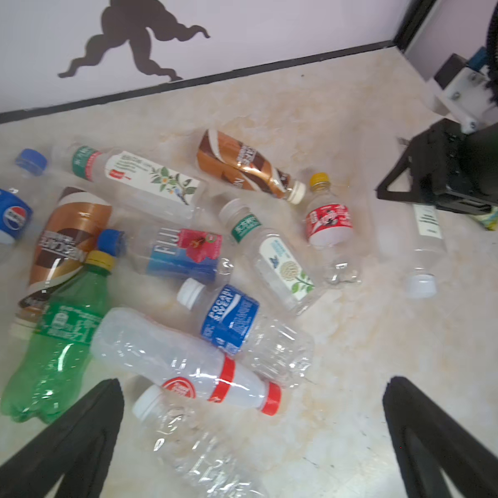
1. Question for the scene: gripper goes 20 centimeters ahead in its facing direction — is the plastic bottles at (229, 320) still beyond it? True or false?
False.
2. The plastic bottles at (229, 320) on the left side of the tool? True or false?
True.
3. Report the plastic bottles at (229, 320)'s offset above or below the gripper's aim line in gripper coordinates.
Down by 11.8 centimeters.
